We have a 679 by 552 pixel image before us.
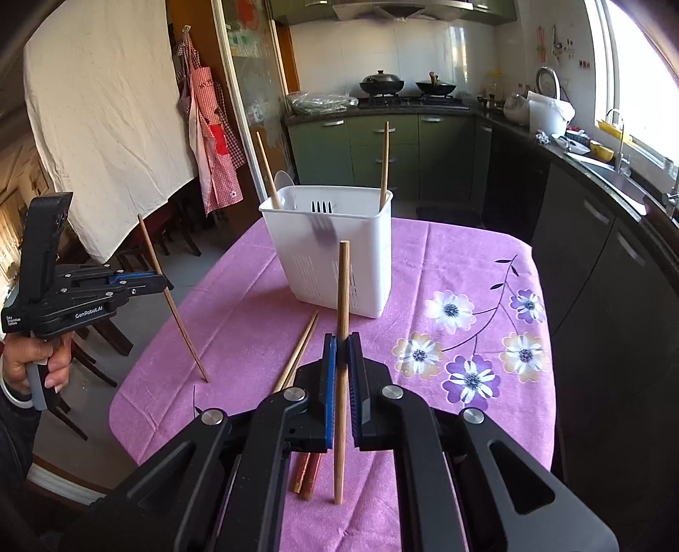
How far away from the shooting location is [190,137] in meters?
1.00

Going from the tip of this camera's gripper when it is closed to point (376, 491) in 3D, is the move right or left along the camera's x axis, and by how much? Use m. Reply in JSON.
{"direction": "right", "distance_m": 0.036}

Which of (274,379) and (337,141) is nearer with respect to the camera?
(274,379)

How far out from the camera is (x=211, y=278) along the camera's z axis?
0.46 m

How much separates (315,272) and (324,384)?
0.780 feet

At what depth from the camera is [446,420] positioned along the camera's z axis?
70 millimetres

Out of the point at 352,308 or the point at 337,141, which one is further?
the point at 337,141

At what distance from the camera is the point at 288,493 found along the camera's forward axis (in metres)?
0.19

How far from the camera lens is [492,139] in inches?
45.21

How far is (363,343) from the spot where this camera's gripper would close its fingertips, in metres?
0.20

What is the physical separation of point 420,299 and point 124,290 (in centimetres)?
35.4

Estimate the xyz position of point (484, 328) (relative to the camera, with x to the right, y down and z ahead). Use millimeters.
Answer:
(194, 64, 301)

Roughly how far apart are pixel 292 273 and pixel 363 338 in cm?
12.5

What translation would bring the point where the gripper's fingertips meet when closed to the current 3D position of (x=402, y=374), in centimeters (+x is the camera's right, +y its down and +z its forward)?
(7.3, 7.2, 15.0)

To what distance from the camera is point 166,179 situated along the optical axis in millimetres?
943

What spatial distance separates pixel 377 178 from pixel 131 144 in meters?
1.55

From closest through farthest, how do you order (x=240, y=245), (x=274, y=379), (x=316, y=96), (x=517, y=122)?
(x=274, y=379) < (x=240, y=245) < (x=517, y=122) < (x=316, y=96)

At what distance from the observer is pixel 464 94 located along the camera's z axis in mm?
1569

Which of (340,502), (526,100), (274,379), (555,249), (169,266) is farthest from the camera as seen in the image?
(169,266)

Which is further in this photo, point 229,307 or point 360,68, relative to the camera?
point 360,68

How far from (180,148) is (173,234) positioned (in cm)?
147.4

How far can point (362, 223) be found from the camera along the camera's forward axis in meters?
0.24

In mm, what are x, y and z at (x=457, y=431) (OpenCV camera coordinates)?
(36, 45, 63)

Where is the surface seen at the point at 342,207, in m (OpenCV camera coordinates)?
(0.006, -0.085, 0.301)

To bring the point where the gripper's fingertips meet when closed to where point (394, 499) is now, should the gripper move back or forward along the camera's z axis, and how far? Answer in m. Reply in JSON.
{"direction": "forward", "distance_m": 0.049}

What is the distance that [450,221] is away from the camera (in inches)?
67.06

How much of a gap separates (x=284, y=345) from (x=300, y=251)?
4.96 inches
